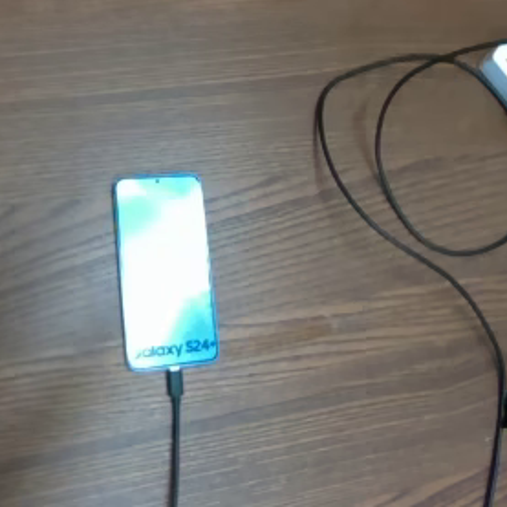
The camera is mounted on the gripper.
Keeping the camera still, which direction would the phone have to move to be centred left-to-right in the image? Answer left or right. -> right
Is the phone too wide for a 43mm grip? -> yes
